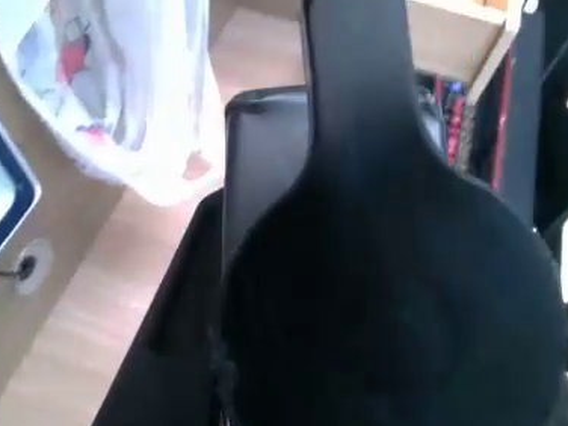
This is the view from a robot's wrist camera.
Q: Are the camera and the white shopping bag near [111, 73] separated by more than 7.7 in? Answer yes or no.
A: yes
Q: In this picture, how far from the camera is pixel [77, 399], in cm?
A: 47.2 cm
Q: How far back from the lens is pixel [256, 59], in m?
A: 0.760 m
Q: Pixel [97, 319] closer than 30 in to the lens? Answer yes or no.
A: yes
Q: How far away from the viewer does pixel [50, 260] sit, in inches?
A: 19.4 in
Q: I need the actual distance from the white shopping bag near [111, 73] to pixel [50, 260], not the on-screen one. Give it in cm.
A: 19.9 cm
